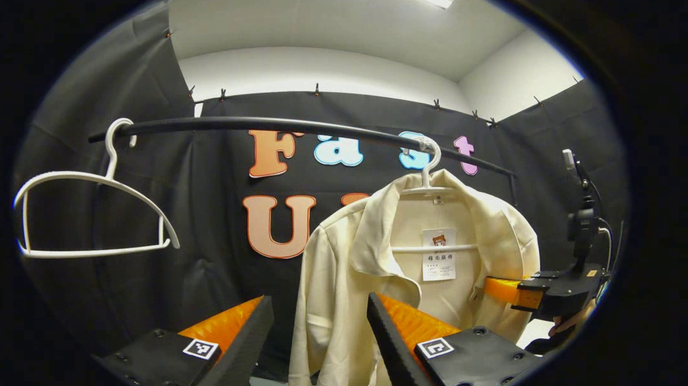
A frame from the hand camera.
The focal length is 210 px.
### depth from camera for the spot at pixel <417, 96>
Use cm. Format: JSON
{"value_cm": 190.2}

### Would you say the spot at pixel <226, 68> or the spot at pixel <489, 183> is farther from the camera? Format: JSON
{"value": "spot at pixel <226, 68>"}

### Estimate the distance from the camera to the spot at pixel <365, 204>. Use cm. Format: JSON
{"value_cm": 32.4}

### distance from camera to the spot at pixel <450, 330>? Use cm. Format: JSON
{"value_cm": 7.4}

### How far away does the spot at pixel <285, 310> sit from the point where this was shot? Use cm. Format: JSON
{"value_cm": 80.0}

### Estimate the true distance between the spot at pixel <417, 96> and the spot at pixel <279, 107>. Use cm. Format: JSON
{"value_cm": 160.2}

